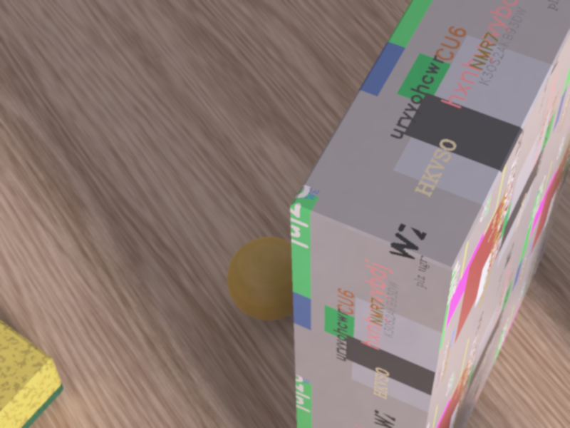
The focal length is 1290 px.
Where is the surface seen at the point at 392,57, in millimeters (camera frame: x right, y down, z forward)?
(35, -50, 415)

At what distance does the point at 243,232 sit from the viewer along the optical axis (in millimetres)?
700

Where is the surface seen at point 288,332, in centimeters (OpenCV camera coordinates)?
(0.2, 6.1, 66.6)

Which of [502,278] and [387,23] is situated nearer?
[502,278]

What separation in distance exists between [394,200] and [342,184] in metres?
0.017

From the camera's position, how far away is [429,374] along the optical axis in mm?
430

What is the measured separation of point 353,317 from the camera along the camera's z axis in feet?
1.388

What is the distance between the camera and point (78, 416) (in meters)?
0.643

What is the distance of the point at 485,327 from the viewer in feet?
1.756

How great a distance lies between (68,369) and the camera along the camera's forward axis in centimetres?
65.7

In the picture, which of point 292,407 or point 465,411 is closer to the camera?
point 465,411

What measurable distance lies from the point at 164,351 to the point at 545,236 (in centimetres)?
20.3

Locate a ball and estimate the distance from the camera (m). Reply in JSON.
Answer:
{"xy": [262, 278], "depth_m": 0.638}

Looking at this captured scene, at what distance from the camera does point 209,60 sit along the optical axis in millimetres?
767

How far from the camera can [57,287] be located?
684 mm

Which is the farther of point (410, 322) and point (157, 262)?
point (157, 262)

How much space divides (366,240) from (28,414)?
1.004 ft

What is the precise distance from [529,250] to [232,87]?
233mm
